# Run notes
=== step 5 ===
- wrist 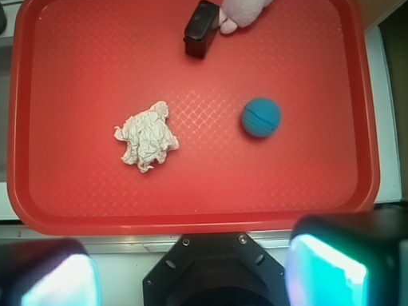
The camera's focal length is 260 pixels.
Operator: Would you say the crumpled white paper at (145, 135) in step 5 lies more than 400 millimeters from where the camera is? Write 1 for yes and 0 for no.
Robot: 0
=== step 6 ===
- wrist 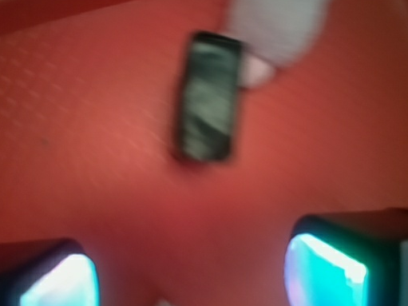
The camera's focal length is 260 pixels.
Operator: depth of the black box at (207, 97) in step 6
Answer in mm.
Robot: Around 92 millimeters.
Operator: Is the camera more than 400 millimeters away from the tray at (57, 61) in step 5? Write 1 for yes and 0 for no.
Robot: 0
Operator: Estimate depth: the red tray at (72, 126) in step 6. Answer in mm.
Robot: Roughly 120 millimeters.
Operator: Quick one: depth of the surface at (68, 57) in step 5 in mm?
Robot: About 288 millimeters from the camera.
